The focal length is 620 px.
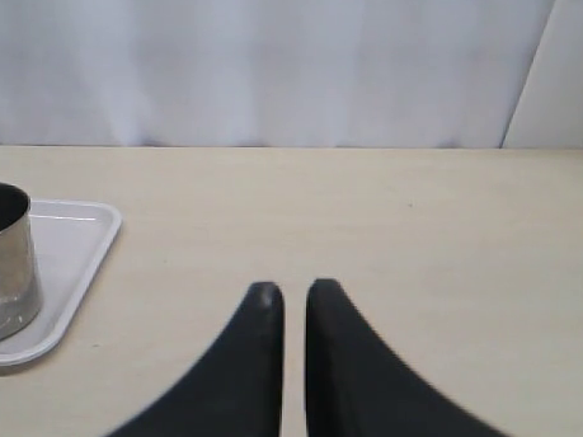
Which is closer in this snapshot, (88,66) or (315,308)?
(315,308)

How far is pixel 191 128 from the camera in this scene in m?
0.706

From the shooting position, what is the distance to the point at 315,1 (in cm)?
63.8

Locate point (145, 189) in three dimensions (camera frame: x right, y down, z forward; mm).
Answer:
(-145, -28, 616)

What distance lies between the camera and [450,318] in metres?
0.466

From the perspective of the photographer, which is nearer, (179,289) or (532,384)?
(532,384)

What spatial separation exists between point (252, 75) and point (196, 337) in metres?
0.341

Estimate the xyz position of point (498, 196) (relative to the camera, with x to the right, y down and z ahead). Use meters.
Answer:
(0.209, -0.023, 0.642)

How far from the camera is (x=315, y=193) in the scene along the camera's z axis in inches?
24.68

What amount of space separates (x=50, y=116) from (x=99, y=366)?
37.6 cm

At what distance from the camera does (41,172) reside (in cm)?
63.9

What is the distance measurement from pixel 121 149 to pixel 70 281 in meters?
0.257

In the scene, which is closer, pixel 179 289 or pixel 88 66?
pixel 179 289

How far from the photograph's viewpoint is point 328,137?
28.62 inches

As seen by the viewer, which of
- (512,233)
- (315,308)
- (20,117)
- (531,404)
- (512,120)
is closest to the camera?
(315,308)

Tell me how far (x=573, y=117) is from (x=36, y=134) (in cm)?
61.5

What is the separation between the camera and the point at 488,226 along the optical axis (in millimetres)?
587

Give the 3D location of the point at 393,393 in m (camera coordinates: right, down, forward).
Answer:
(0.012, 0.021, 0.078)

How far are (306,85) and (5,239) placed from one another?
1.278ft

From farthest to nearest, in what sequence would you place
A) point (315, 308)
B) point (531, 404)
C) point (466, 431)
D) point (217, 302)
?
point (217, 302)
point (531, 404)
point (315, 308)
point (466, 431)

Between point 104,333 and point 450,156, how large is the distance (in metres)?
0.455

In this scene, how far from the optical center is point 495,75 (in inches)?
27.58

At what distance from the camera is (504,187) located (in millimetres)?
660
